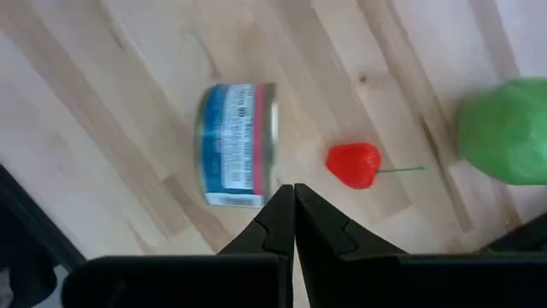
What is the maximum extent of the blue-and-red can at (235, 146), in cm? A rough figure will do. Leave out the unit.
7
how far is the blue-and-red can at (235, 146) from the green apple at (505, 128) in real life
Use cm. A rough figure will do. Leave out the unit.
18
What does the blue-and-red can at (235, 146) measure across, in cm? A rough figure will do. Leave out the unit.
4
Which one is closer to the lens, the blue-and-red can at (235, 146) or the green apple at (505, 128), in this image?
blue-and-red can
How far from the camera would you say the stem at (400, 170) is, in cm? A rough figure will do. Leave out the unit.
25
